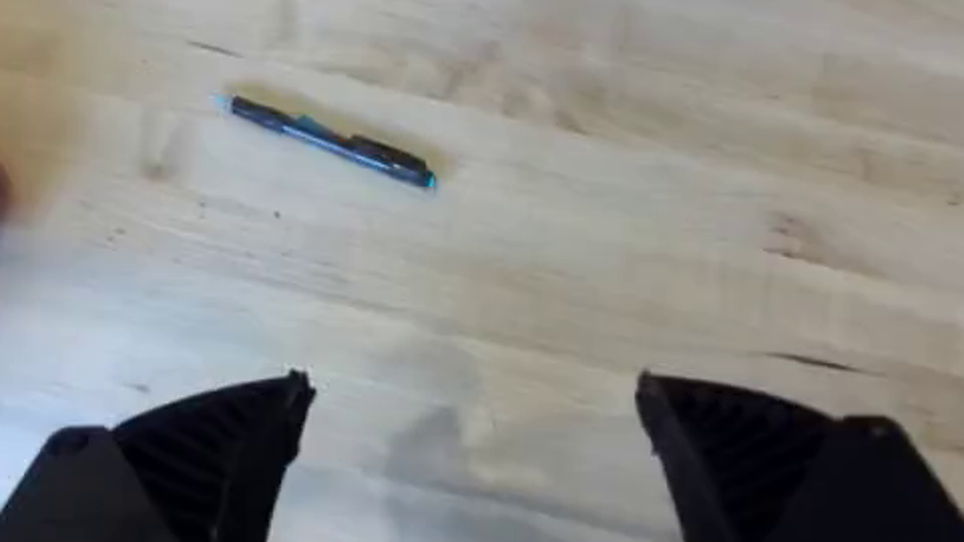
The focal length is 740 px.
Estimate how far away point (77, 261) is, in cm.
43.4
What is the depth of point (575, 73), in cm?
45.1
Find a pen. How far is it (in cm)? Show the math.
Position in the image: (334, 141)
Opposite edges: (230, 99), (434, 178)
Size in the image = sqrt((434 - 230)^2 + (178 - 99)^2) = 219 px
Real size: about 13.1 cm
Depth = focal length * real size / size in the image = 740 * 13.1 / 219 = 44.3 cm
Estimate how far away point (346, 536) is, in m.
0.42
